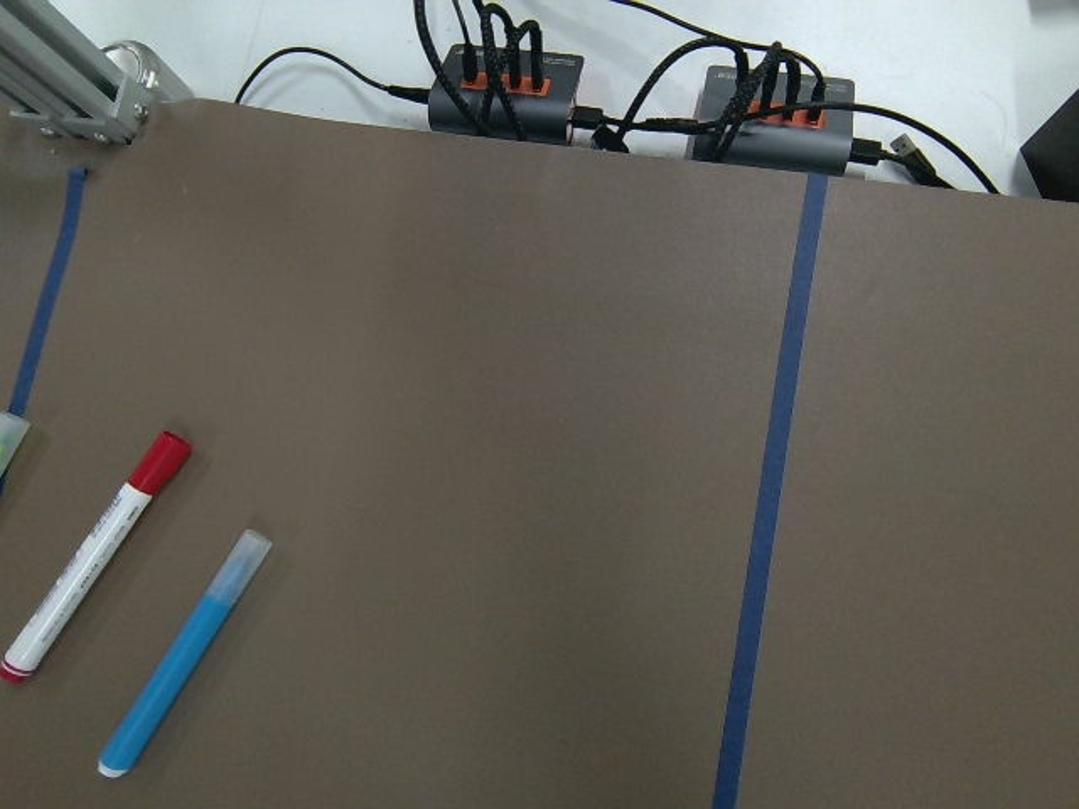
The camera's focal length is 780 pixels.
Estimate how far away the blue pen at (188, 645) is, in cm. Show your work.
Physical span ~ 13.3 cm
Edges: (106, 776), (259, 535)
Apparent span = sqrt((259 - 106)**2 + (776 - 535)**2) = 285 px
Depth = focal length * physical span / apparent span = 780 * 13.3 / 285 = 36.4 cm
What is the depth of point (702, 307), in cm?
39.2
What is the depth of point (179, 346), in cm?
42.1
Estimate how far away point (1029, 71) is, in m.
0.50
